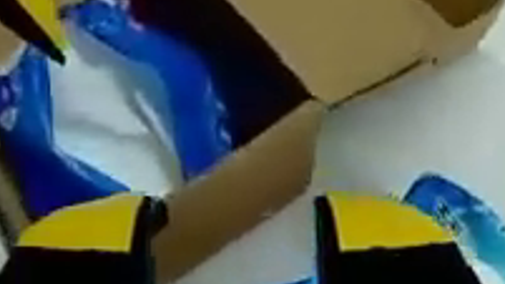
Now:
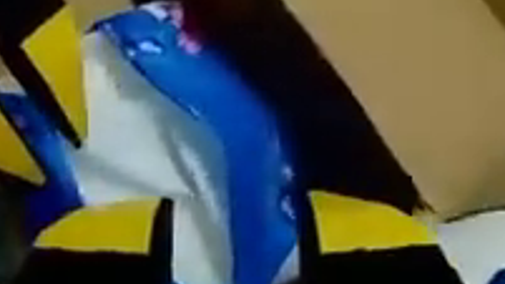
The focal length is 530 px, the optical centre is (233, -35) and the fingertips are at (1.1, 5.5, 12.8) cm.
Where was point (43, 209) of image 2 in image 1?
[26, 162]
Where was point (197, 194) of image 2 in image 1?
[152, 131]
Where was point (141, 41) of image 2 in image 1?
[98, 21]
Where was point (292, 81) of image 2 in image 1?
[218, 38]
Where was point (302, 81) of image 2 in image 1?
[226, 34]
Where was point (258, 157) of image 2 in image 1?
[198, 97]
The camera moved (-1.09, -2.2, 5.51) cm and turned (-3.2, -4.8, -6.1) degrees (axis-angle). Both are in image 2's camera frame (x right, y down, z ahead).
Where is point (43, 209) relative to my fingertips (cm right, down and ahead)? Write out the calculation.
In image 1: (26, 162)
Lens distortion: too large to triangulate
Depth by eye ≈ 15.6 cm
Right of the camera ≈ -6.3 cm
Down from the camera ≈ 8.2 cm
From the fingertips = (right, down, depth) − fingertips = (-6.3, 8.2, 15.6) − (1.1, 5.5, 12.8) = (-7.4, 2.7, 2.8) cm
Would closing now pinch that exact spot? no
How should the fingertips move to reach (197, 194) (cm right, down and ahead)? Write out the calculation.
In image 1: (152, 131)
Lens distortion: too large to triangulate
Depth by eye ≈ 16.0 cm
Right of the camera ≈ -1.2 cm
Down from the camera ≈ 7.4 cm
From the fingertips = (right, down, depth) − fingertips = (-1.2, 7.4, 16.0) − (1.1, 5.5, 12.8) = (-2.3, 1.9, 3.2) cm
Would closing now pinch that exact spot? no
